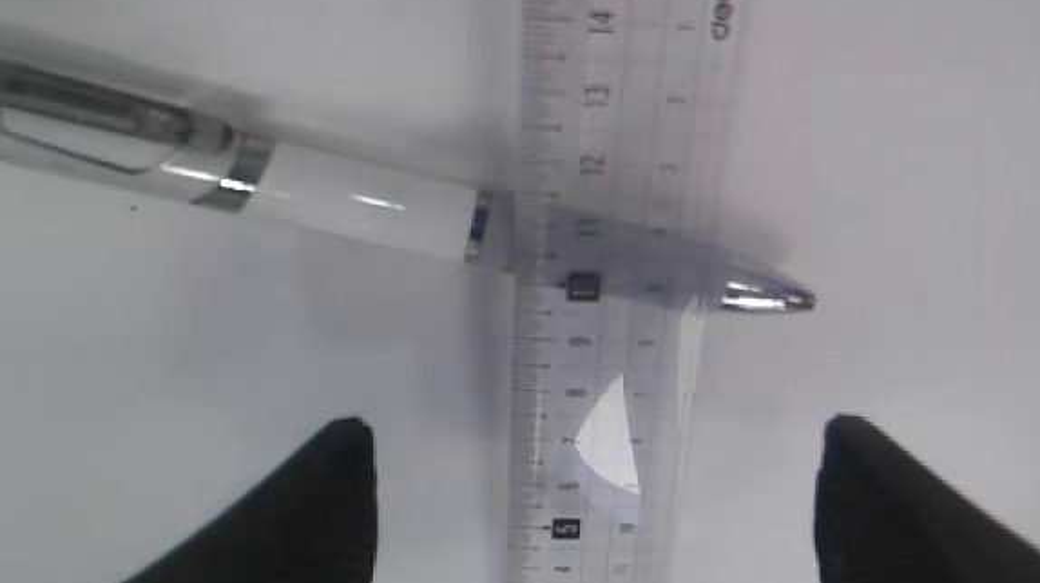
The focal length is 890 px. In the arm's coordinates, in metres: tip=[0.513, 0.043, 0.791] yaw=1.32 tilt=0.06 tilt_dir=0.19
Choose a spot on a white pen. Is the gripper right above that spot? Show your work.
White pen: pixel (345, 191)
Spot straight below the gripper: (592, 379)
Gap right in the picture ≈ -0.035 m
Gap up in the picture ≈ 0.033 m
Picture right, in the arm's axes = (cos(yaw), sin(yaw)) = (cos(1.32), sin(1.32)) = (0.248, 0.969)
Picture up, in the arm's axes = (-sin(yaw), cos(yaw)) = (-0.969, 0.248)
Move = gap right × picture right + gap up × picture up = -0.035 × (0.248, 0.969) + 0.033 × (-0.969, 0.248) = (-0.041, -0.026) m
New position = tip + move = (0.513, 0.043) + (-0.041, -0.026) = (0.472, 0.017) m
Distance to move = √((-0.041)² + (-0.026)²) = 0.049 m
Lined up (within 0.02 m)? 0.049 ≥ 0.02, so no
